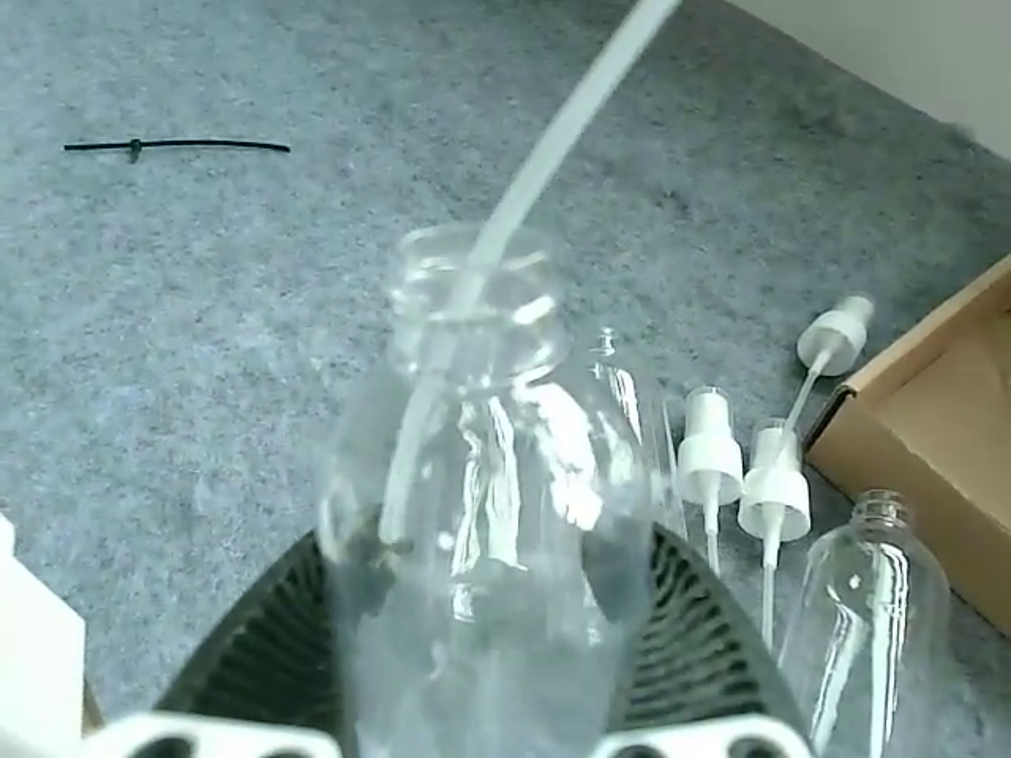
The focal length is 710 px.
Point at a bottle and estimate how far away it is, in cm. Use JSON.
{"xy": [864, 640], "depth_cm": 22.9}
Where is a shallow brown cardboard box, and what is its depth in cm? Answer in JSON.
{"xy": [918, 425], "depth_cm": 28.2}
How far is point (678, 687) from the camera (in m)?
0.085
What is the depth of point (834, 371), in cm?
29.1
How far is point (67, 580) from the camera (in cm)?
22.2
